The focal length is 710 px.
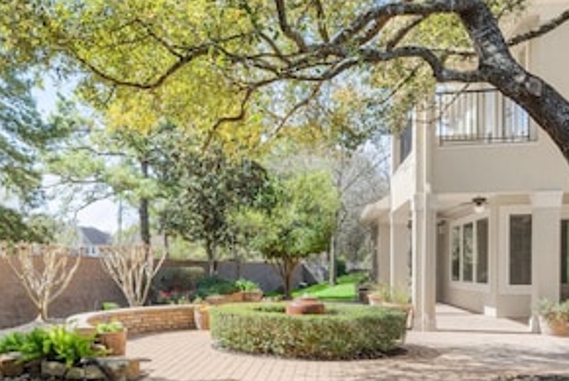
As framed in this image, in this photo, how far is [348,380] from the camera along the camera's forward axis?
32.4 ft

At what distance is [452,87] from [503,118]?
1.27 metres

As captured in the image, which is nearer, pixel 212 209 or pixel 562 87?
pixel 562 87

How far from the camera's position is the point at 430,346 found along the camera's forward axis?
13381 millimetres

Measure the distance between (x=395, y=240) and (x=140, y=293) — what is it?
24.6 ft

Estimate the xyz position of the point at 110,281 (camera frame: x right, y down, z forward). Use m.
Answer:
(-5.84, 3.04, 23.04)

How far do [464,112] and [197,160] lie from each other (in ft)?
31.3

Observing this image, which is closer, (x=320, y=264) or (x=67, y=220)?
(x=67, y=220)

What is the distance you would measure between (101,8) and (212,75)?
1.97m

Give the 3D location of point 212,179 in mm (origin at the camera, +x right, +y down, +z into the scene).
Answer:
(-2428, -340, 23647)

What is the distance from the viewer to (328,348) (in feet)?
38.5

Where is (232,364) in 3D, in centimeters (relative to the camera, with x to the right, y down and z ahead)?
(-84, 281, 1122)

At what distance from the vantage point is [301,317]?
1206 cm

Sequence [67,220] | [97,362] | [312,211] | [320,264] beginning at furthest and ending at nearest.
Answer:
[320,264], [67,220], [312,211], [97,362]

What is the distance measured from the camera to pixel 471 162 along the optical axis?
604 inches

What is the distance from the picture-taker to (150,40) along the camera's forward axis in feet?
33.6

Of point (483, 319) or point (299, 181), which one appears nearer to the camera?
point (483, 319)

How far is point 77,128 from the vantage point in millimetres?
21712

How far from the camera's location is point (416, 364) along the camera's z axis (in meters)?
11.3

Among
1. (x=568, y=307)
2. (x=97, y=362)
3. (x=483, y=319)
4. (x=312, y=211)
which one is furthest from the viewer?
(x=312, y=211)

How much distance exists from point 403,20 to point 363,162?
36416 millimetres

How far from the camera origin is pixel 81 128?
22947 millimetres

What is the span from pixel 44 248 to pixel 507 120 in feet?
34.4
